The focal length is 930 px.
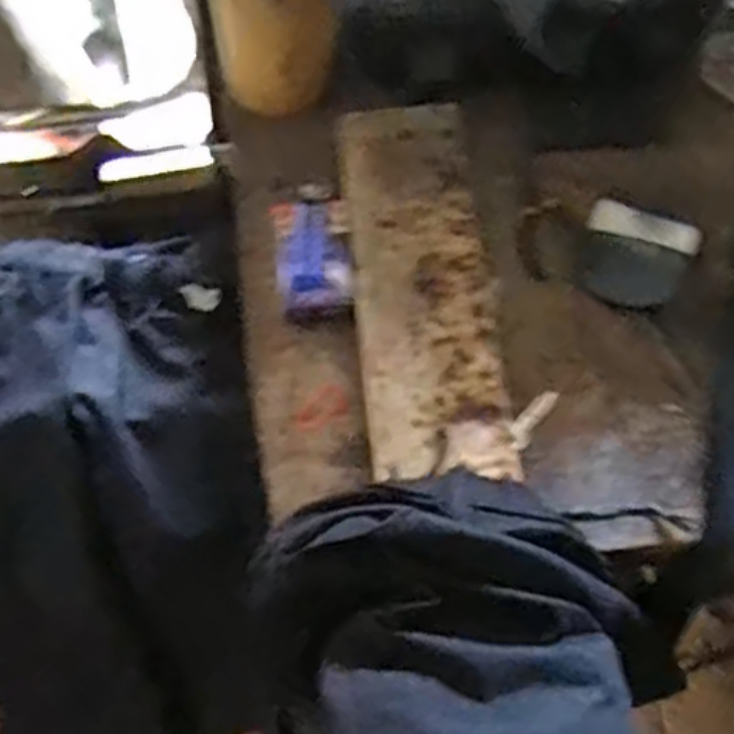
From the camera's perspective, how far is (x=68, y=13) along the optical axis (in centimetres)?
117.2

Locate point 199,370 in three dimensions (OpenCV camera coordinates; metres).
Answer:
(-0.199, 0.005, 1.102)

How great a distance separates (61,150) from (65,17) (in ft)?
0.55

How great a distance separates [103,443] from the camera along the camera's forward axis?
3.566 feet

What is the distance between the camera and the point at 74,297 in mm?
1092

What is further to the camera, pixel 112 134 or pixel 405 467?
pixel 112 134

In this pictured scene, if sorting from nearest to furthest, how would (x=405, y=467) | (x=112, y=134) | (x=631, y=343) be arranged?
(x=405, y=467)
(x=631, y=343)
(x=112, y=134)

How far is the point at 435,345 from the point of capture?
26.60 inches

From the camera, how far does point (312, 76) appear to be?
0.73 m

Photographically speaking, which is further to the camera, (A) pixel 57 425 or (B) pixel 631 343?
(A) pixel 57 425

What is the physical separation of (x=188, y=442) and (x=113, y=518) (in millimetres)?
132

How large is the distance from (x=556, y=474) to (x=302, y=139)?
1.085ft

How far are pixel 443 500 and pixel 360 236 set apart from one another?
0.22 metres

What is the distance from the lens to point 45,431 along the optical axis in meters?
1.08

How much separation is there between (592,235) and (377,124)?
0.627 ft

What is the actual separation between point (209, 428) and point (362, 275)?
483 millimetres

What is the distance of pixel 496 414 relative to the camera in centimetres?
66.4

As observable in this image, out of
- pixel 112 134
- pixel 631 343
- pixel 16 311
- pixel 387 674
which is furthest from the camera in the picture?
pixel 112 134

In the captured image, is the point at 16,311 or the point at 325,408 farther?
the point at 16,311

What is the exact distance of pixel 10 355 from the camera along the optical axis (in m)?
1.07

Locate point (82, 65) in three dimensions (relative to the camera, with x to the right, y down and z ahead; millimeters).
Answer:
(-369, -390, 1211)

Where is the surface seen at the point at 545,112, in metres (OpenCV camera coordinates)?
(0.142, -0.203, 0.752)

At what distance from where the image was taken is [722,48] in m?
0.77
